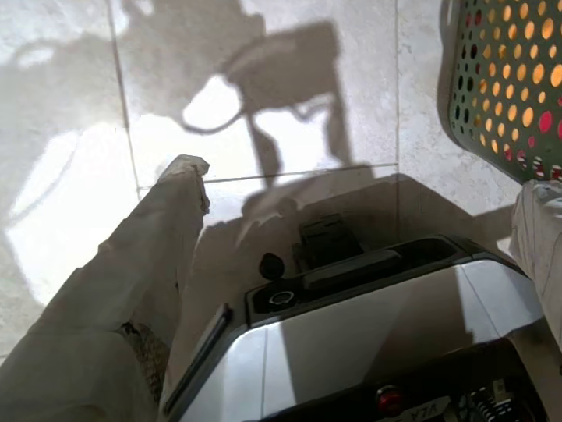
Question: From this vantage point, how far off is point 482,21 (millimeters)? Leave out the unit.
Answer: 595

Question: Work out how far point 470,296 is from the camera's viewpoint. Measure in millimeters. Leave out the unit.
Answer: 465

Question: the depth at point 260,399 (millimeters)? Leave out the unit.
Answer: 466

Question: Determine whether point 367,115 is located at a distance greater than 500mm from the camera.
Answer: Yes

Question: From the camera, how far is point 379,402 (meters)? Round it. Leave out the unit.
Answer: 0.48

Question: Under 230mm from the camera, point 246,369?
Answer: No

